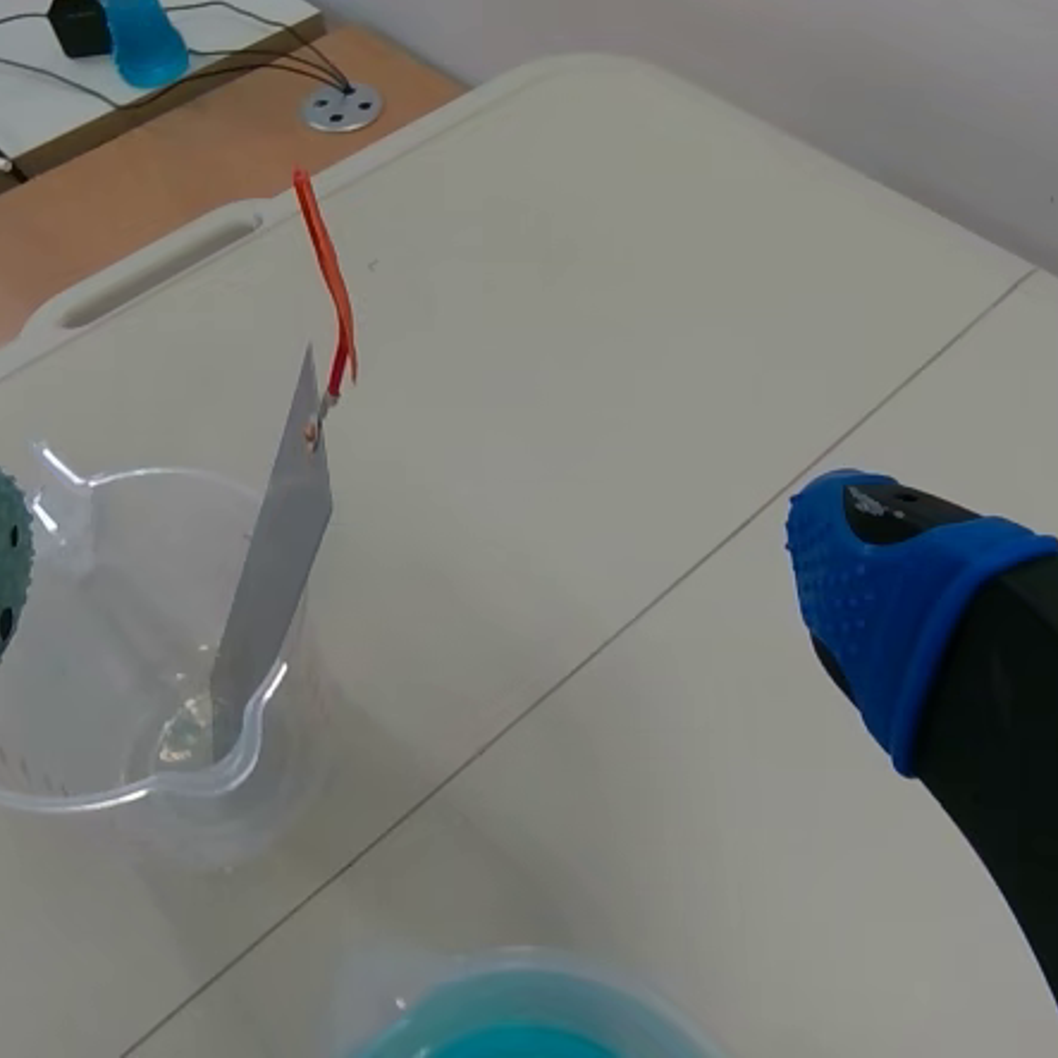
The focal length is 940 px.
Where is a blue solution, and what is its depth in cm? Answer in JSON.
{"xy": [151, 53], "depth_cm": 88.9}
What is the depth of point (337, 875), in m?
0.28
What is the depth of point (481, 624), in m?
0.32
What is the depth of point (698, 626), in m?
0.32
